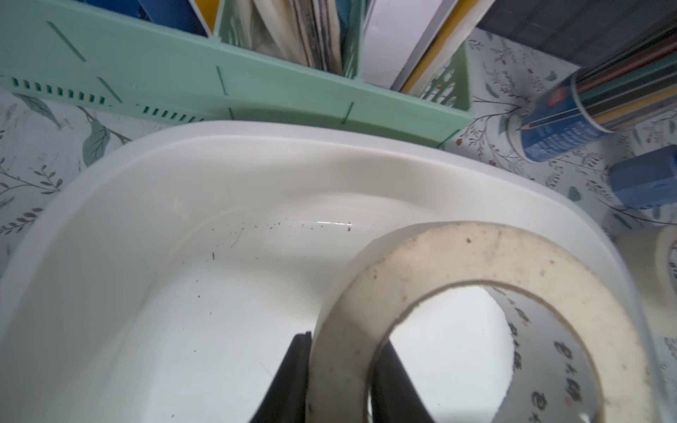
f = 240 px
More than 300 mm between the camera and the surface at x=165, y=282? Reply YES or NO.
NO.
I want to know how far the pencil tube at x=556, y=128 is from the camera. Measure in millimeters.
241 mm.
what depth is the surface at x=342, y=214 at
Measure in millimeters.
203 mm.
